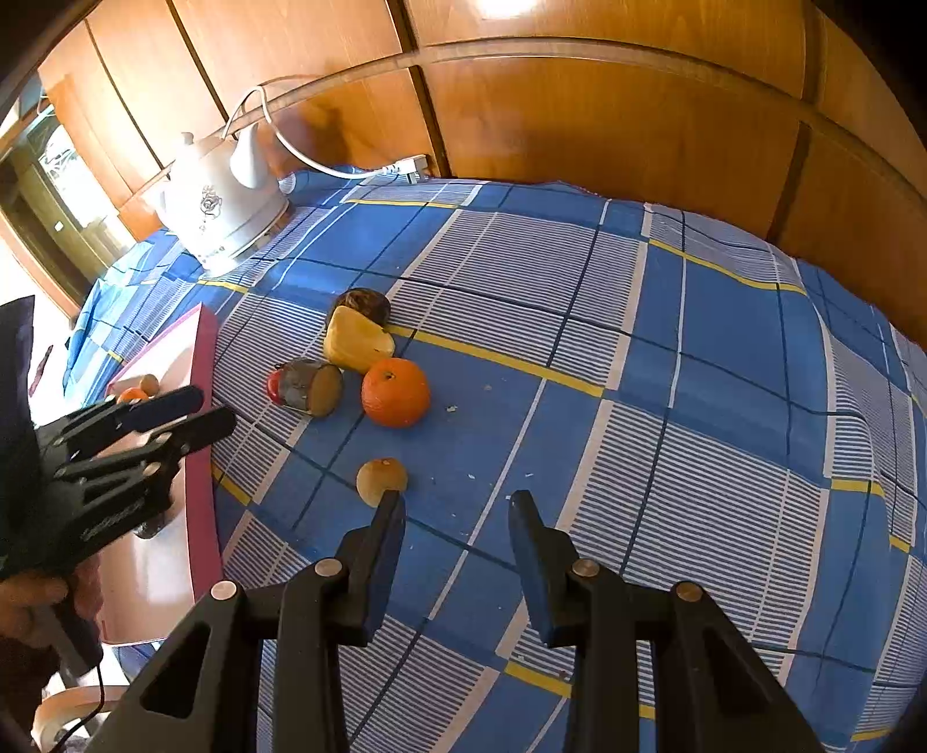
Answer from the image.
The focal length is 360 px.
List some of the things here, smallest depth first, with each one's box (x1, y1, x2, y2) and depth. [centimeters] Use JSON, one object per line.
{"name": "small round brown fruit", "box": [356, 458, 408, 507], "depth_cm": 17.3}
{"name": "orange fruit", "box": [361, 357, 430, 428], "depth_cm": 18.5}
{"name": "yellow fruit piece", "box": [323, 306, 395, 374], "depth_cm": 20.6}
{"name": "dark brown dried fruit", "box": [326, 288, 390, 327], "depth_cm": 23.5}
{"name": "white electric kettle", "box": [144, 123, 288, 276], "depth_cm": 28.4}
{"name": "white power plug", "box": [390, 154, 428, 176], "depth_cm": 34.3}

